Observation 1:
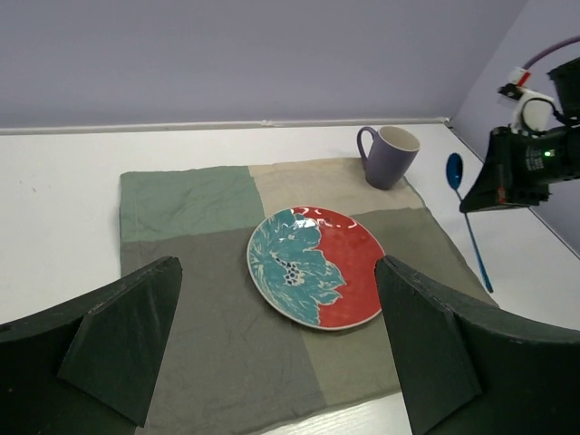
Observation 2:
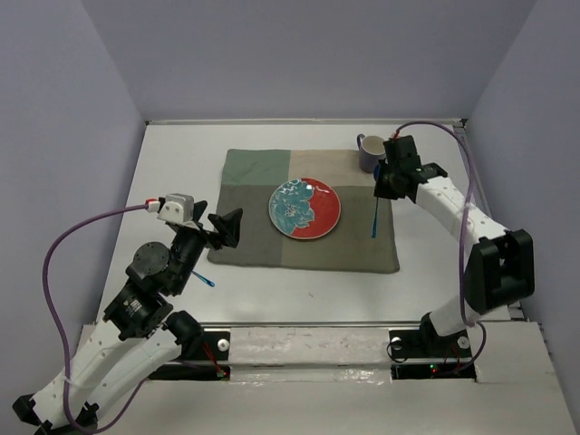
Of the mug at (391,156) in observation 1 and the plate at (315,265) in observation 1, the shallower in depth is the plate.
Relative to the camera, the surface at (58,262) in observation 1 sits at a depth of eighteen inches.
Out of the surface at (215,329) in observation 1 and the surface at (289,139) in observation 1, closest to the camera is the surface at (215,329) in observation 1.
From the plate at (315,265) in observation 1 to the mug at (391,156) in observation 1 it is ten inches.
